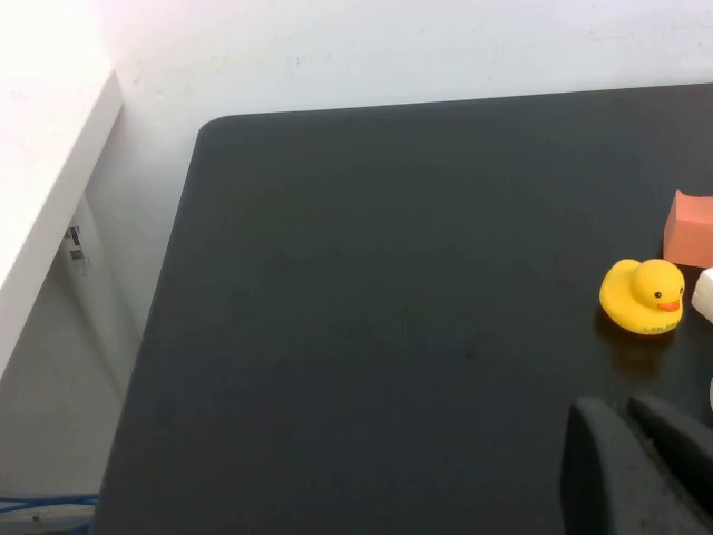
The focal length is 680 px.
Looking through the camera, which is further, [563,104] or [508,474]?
[563,104]

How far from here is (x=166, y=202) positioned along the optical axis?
73.0 cm

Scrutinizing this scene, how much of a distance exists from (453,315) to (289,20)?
344 millimetres

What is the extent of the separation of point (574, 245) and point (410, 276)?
0.117 meters

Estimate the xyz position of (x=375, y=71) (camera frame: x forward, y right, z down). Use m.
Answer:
(0.646, 0.016, -0.192)

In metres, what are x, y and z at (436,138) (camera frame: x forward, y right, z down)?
(0.587, 0.067, -0.117)

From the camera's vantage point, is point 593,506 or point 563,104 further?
point 563,104

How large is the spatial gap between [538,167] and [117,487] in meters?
0.388

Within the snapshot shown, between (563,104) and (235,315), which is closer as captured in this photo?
(235,315)

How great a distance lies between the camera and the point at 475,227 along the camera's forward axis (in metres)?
0.484

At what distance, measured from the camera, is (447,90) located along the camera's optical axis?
0.660 m

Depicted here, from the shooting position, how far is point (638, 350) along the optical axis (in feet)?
1.280

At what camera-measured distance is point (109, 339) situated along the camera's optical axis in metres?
0.739

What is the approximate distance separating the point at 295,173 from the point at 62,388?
17.95 inches

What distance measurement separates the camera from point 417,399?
36.6 cm

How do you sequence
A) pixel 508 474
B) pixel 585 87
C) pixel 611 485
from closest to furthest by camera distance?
1. pixel 611 485
2. pixel 508 474
3. pixel 585 87

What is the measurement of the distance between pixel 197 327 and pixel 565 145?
13.61 inches

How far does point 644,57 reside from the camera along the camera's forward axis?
64.6 centimetres

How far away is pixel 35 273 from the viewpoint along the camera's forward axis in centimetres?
44.0

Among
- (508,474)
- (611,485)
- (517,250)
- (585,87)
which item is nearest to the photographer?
(611,485)

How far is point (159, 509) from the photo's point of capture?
318 mm

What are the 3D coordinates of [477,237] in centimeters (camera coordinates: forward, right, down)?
(47.5, 8.3, -2.5)

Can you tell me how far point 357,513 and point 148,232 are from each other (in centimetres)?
51.9
